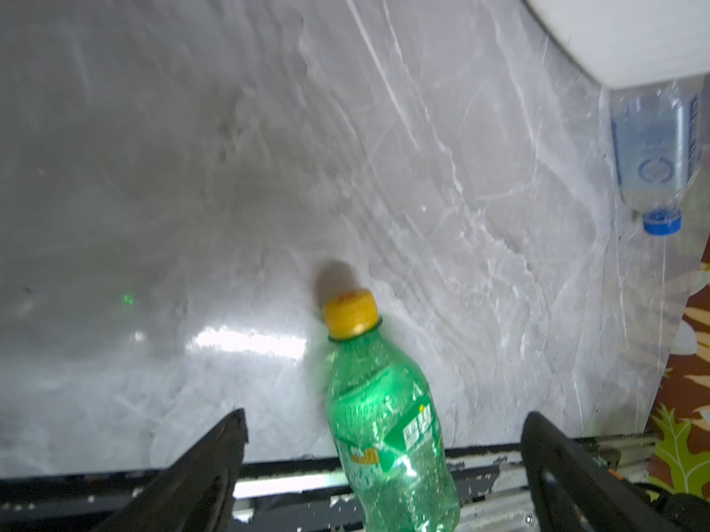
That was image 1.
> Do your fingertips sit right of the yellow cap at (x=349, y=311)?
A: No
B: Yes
B: Yes
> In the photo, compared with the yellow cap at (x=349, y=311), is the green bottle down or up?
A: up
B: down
B: down
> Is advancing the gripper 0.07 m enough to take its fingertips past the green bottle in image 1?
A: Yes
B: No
A: Yes
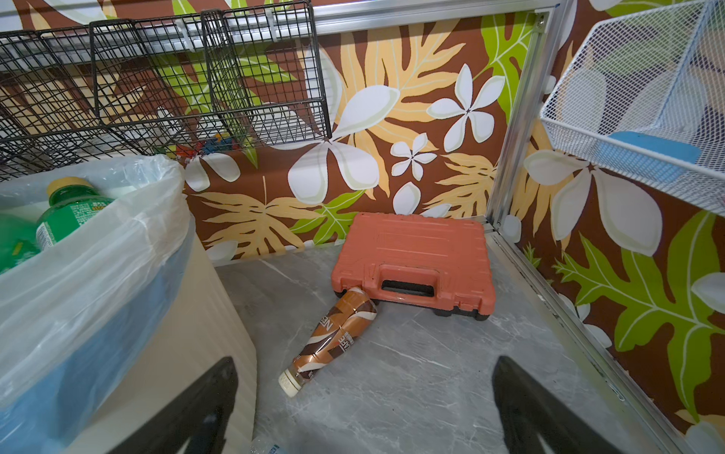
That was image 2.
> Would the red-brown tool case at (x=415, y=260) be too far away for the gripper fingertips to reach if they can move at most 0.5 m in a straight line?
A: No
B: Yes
A: No
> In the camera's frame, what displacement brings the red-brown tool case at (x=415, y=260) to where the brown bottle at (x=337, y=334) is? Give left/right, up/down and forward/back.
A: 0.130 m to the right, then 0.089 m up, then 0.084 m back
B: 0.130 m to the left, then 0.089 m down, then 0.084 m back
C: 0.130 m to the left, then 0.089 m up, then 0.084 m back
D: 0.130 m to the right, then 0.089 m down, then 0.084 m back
B: 0.130 m to the left, then 0.089 m down, then 0.084 m back
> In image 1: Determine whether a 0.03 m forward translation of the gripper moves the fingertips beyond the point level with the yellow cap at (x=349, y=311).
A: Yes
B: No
B: No
